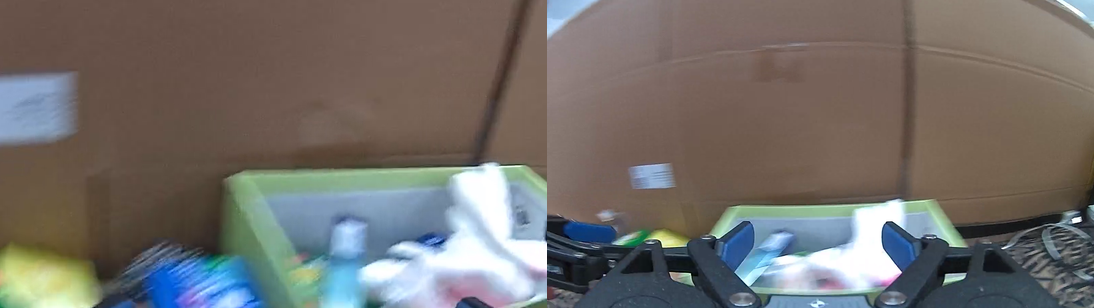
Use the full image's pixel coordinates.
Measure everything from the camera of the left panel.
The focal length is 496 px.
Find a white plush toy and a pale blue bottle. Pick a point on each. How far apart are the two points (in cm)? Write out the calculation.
White plush toy: pixel (465, 254), depth ≈ 32.2 cm
Pale blue bottle: pixel (341, 287), depth ≈ 29.6 cm
Difference across the image ≈ 8.9 cm
Depth difference = 32.2 - 29.6 = 2.6 cm
Straight-line distance = sqrt(difference across the image^2 + depth difference^2) = sqrt(8.9^2 + 2.6^2) = 9.3 cm
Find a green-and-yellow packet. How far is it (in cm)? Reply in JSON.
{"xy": [5, 294], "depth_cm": 22.9}
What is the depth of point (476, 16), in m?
0.365
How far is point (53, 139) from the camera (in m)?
0.282
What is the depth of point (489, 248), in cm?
32.9
